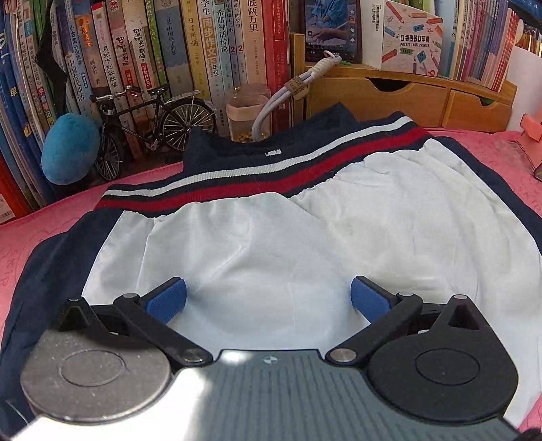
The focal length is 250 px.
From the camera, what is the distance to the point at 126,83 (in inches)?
8.46

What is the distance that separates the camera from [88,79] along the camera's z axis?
19.0 centimetres

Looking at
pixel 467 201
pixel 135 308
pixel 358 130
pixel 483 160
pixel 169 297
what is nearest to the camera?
pixel 135 308

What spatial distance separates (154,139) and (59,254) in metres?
0.17

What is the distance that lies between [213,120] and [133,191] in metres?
0.13

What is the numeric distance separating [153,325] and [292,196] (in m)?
0.13

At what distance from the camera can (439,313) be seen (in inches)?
3.14

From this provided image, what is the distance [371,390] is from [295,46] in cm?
27.7

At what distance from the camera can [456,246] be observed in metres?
0.13

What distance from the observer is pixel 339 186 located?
170 millimetres

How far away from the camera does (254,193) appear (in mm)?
181

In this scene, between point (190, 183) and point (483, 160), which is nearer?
point (190, 183)

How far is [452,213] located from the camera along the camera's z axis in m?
0.14

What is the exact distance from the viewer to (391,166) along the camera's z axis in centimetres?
16.5

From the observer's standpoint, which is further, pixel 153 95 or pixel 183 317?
pixel 153 95

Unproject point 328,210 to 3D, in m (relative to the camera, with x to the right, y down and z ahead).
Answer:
(0.039, -0.007, 0.167)

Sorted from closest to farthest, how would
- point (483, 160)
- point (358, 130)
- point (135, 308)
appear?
point (135, 308) < point (358, 130) < point (483, 160)

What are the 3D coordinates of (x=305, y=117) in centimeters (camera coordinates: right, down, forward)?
(4.1, -12.0, 27.8)

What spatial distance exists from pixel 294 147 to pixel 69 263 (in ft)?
0.67

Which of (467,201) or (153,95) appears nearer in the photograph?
(467,201)

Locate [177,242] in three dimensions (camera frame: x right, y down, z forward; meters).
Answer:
(-0.054, 0.013, 0.140)

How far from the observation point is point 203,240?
14.1 centimetres

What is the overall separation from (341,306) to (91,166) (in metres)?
0.28
